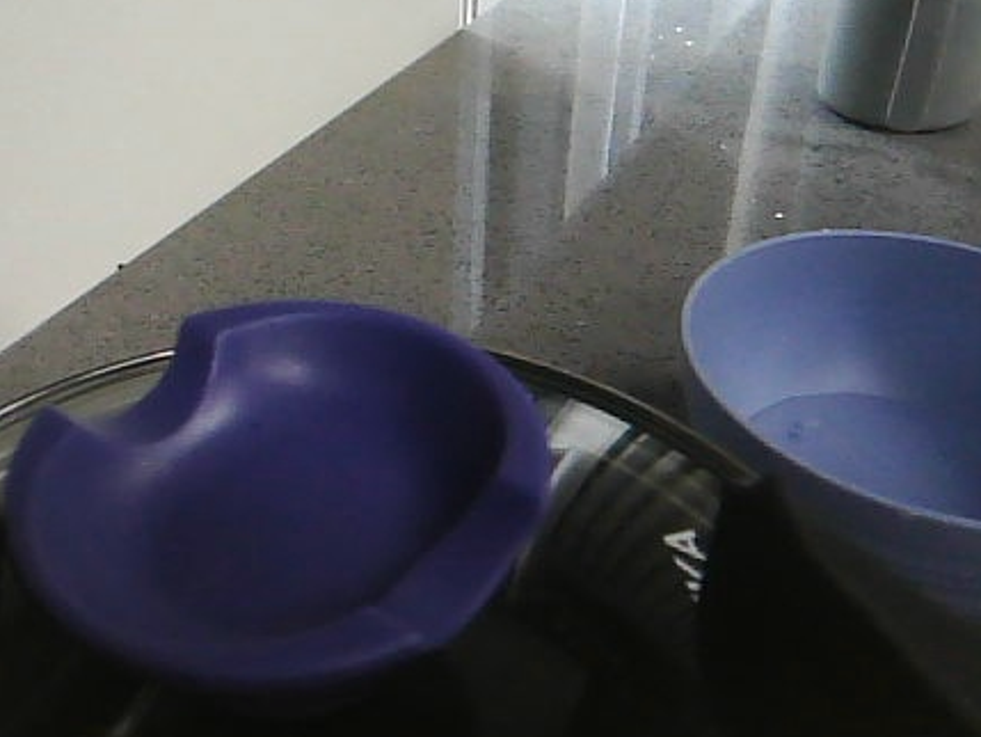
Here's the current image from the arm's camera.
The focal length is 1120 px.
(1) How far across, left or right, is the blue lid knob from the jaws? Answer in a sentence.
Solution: In the left-right direction, the blue lid knob is displaced from the claw by 9 mm to the left.
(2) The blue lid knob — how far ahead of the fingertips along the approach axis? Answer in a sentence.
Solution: Moving straight along its axis, the tool tip reaches the level of the blue lid knob after 18 mm.
